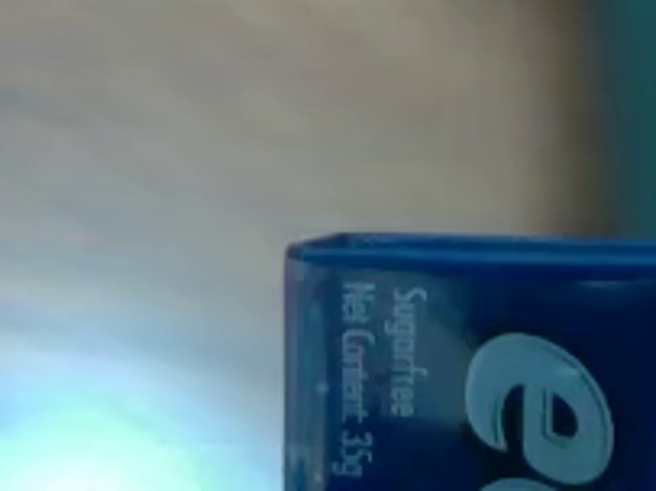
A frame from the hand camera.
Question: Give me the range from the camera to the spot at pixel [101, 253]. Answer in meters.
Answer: 0.254

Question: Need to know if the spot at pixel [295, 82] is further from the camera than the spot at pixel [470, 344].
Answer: Yes.

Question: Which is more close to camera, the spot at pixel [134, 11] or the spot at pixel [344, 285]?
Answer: spot at pixel [344, 285]

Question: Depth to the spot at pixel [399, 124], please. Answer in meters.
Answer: 0.249

